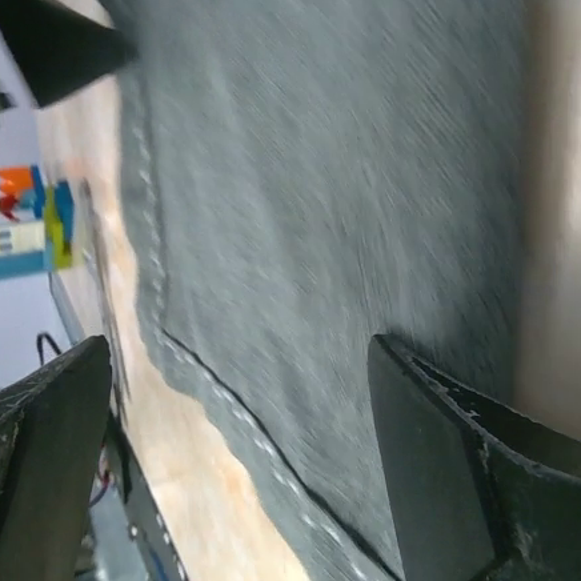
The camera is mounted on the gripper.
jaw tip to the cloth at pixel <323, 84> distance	7.4 centimeters
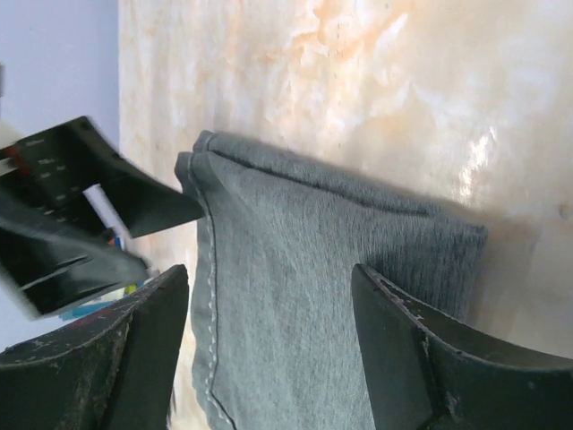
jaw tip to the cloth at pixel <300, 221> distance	4.9 centimeters
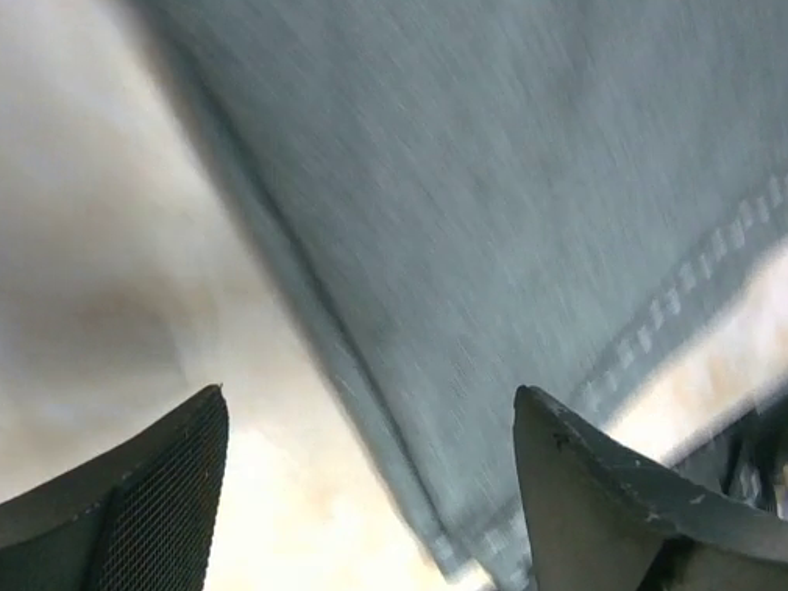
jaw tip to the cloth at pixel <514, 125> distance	9.2 centimeters
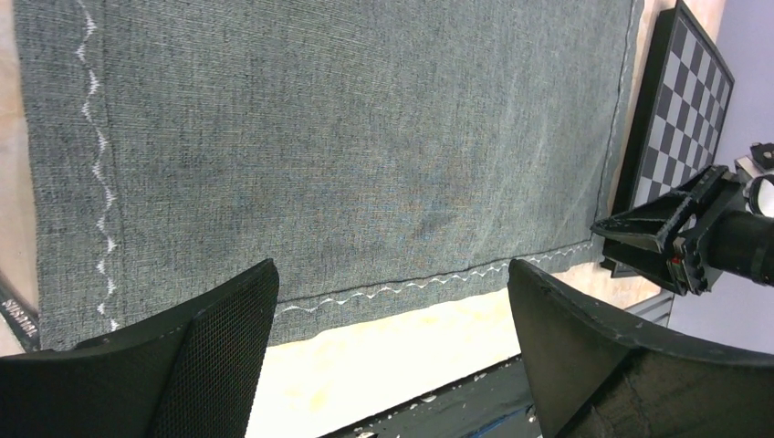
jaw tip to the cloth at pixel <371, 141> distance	11.1 centimeters
